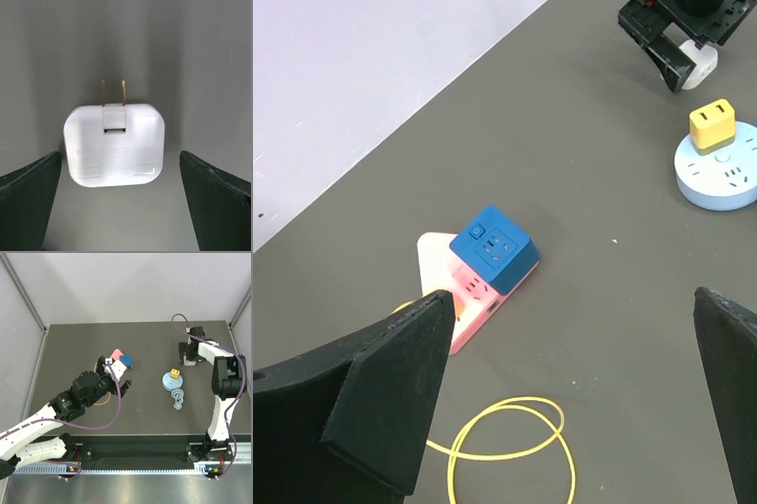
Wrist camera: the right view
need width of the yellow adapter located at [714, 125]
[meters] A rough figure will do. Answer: 0.05
